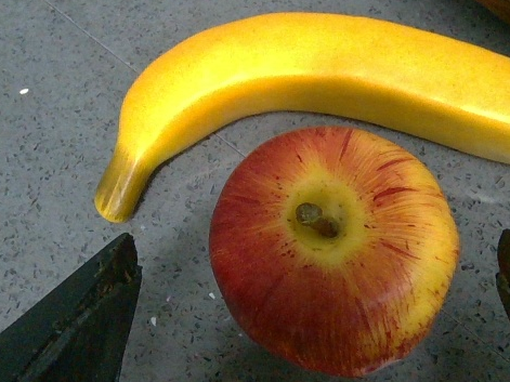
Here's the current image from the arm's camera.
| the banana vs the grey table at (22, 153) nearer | The banana. |
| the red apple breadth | 60 mm. |
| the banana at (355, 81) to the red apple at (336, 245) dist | 79 mm. |
